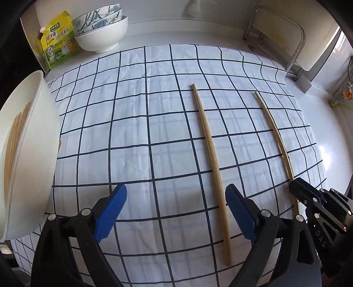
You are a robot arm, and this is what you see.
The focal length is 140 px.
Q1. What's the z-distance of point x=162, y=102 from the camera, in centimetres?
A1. approximately 17.2 cm

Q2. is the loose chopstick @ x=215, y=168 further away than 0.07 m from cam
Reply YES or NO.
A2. YES

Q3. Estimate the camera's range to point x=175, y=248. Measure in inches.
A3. approximately 4.2 in

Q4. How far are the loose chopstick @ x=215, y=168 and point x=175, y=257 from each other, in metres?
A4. approximately 0.104 m

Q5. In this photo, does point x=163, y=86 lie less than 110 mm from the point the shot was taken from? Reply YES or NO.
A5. NO

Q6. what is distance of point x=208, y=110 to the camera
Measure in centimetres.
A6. approximately 17.0 cm

